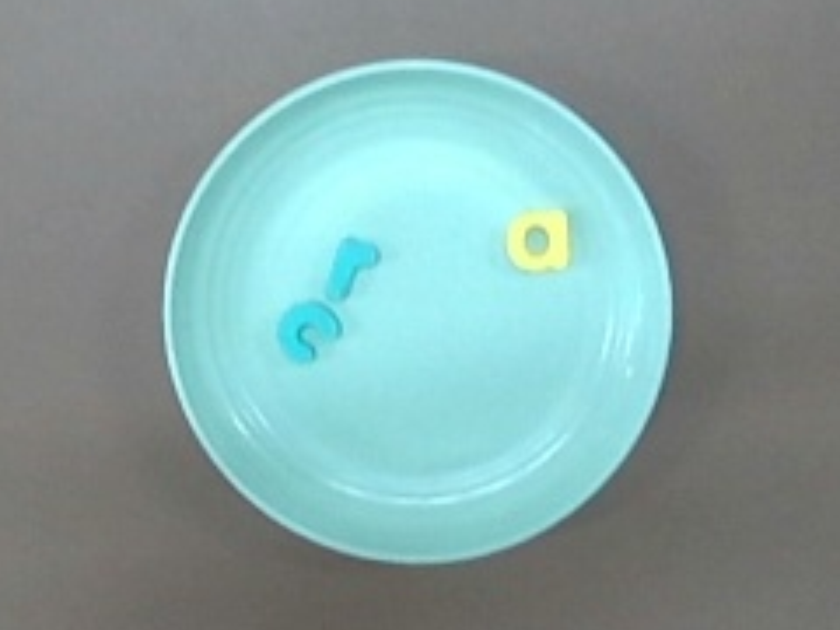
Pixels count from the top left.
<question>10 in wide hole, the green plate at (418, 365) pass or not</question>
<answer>yep</answer>
